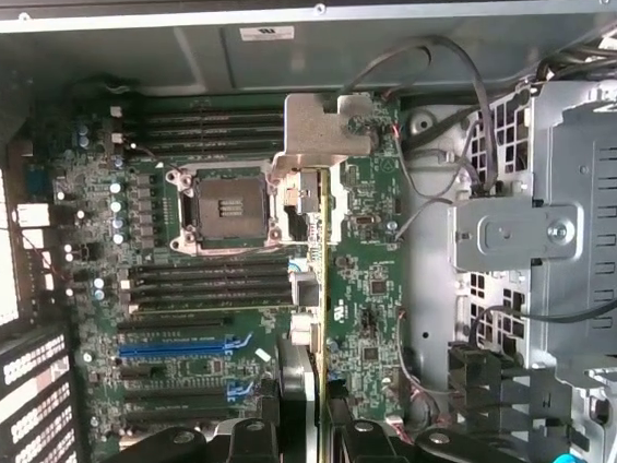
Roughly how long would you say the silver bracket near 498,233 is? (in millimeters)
88
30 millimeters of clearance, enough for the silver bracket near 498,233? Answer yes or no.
no
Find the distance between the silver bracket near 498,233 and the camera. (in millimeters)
284
